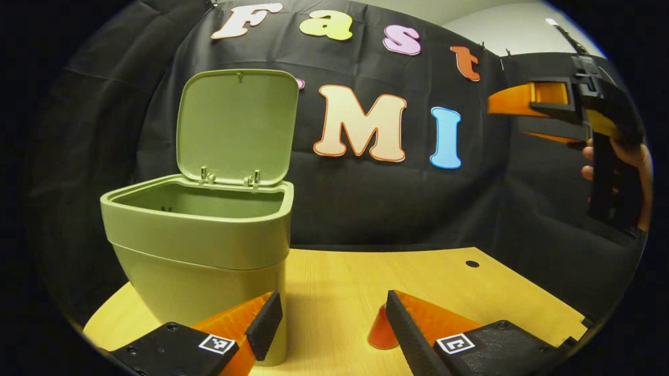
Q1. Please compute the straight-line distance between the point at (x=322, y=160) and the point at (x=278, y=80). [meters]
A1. 0.434 meters

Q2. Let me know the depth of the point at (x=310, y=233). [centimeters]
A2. 73.4 centimeters

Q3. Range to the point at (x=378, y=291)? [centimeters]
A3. 42.6 centimeters

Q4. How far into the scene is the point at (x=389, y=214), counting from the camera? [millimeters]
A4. 760 millimeters

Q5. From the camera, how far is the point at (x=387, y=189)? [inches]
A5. 28.9 inches

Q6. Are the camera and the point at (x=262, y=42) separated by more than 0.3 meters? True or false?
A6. True

